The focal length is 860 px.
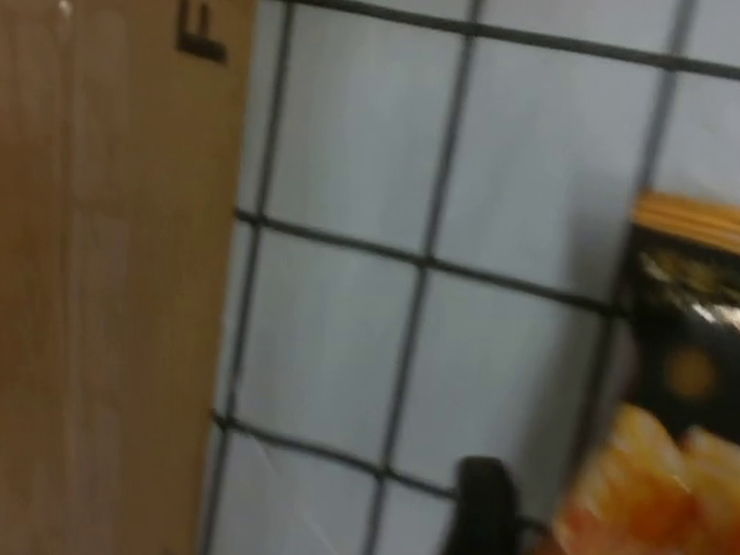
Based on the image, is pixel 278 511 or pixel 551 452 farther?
pixel 278 511

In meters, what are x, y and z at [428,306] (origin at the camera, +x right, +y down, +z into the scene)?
(0.013, 0.006, 0.193)

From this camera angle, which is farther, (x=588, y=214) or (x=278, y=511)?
(x=278, y=511)

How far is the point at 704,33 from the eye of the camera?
6.72 inches

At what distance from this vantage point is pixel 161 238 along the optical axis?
0.562 feet

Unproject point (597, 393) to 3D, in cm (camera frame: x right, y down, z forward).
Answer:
(4.8, 2.5, 18.3)

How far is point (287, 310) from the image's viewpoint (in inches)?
8.06

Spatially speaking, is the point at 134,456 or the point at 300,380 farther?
the point at 300,380

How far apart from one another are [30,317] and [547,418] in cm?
10.7

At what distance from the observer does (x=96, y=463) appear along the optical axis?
0.161 m

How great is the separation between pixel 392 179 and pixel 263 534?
93 mm

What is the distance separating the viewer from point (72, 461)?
152mm

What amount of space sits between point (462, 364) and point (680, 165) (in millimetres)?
61

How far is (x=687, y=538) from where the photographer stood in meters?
0.156

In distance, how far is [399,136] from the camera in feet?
0.631

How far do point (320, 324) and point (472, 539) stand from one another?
11.8 centimetres

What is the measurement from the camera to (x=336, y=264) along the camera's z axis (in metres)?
0.200

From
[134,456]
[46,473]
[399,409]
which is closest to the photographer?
[46,473]

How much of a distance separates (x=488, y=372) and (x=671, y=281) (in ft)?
0.153

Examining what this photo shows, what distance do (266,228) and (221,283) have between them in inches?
0.65

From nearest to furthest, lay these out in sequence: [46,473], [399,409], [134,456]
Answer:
[46,473] → [134,456] → [399,409]

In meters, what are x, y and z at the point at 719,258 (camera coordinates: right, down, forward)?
(0.063, -0.003, 0.157)

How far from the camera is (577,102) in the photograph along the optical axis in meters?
0.180
